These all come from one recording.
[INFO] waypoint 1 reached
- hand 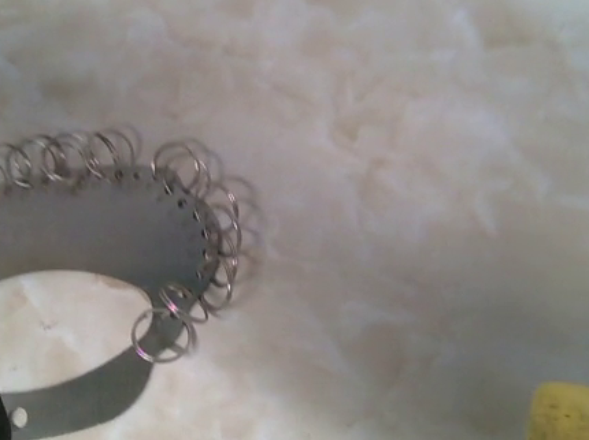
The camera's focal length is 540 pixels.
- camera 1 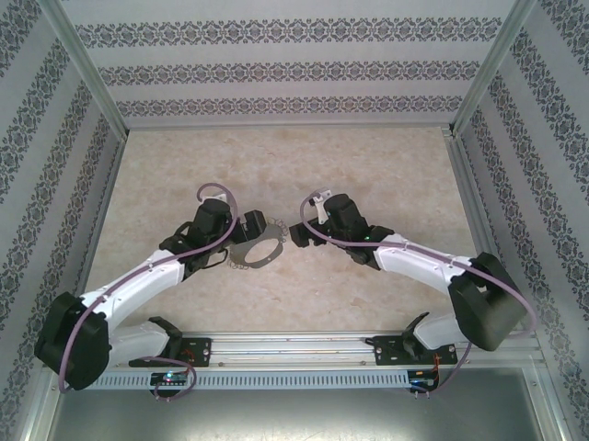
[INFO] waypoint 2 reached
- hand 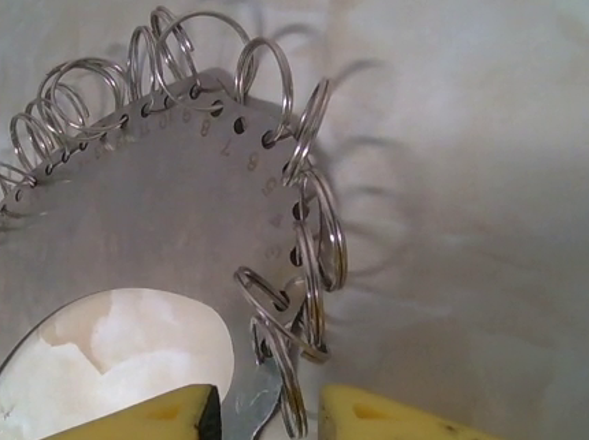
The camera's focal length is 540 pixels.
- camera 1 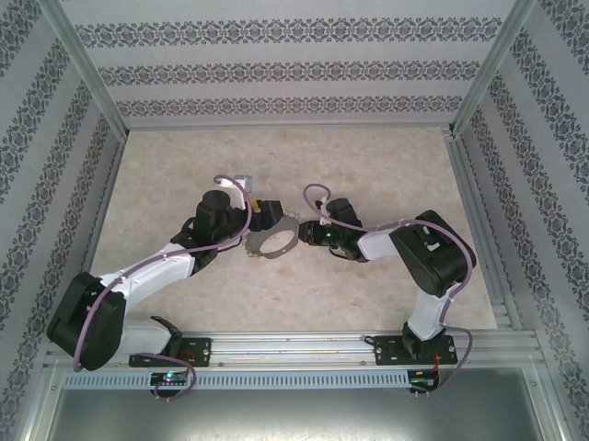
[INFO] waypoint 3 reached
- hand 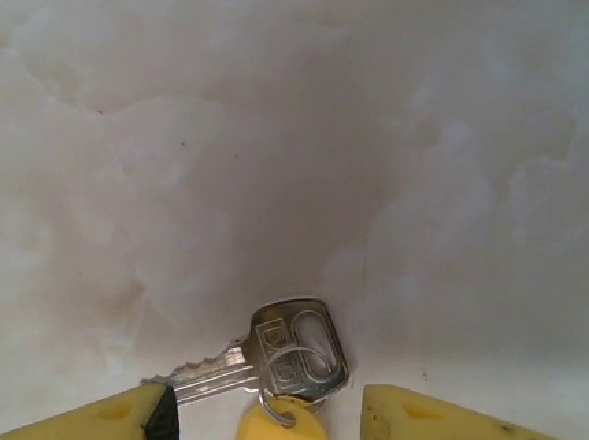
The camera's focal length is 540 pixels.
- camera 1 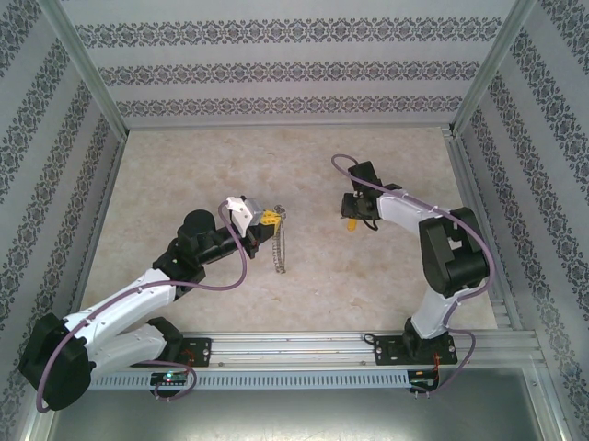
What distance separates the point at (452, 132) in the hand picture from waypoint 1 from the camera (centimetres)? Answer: 23.3 cm.
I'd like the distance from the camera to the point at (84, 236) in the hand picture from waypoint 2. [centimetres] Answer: 15.5 cm.
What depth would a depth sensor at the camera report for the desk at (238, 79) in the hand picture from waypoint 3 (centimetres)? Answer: 12.6 cm.
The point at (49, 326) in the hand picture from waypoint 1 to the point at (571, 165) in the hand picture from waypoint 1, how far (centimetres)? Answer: 22.5 cm.
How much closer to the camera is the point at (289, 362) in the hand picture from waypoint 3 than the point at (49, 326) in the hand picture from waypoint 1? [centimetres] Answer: 9.9 cm.
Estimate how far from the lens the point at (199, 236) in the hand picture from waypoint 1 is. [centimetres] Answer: 23.0 cm.
